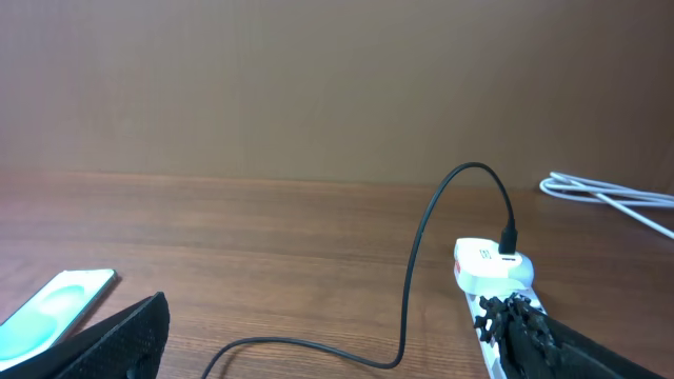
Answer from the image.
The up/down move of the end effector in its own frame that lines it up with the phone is 177 millimetres down.
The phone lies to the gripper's left.
